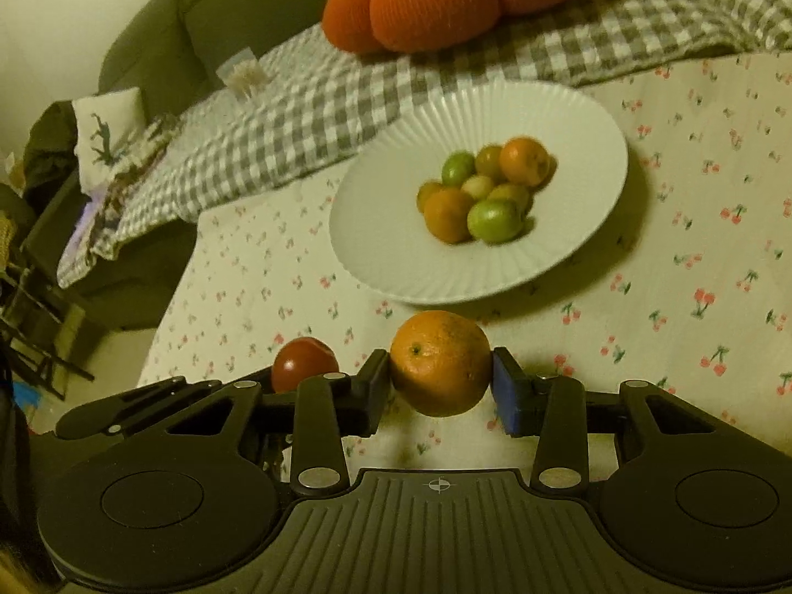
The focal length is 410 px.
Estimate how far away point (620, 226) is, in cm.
24.0
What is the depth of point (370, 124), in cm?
40.1
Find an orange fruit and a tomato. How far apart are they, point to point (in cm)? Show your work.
Orange fruit: at (441, 354), depth ≈ 12.7 cm
Tomato: at (303, 359), depth ≈ 18.9 cm
Gap in the image plane ≈ 7.0 cm
Depth gap = 18.9 - 12.7 = 6.2 cm
Total distance = √(gap in the image plane² + depth gap²) = √(7.0² + 6.2²) = 9.4 cm
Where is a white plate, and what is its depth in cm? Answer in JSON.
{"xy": [380, 240], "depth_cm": 28.3}
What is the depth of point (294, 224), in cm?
40.5
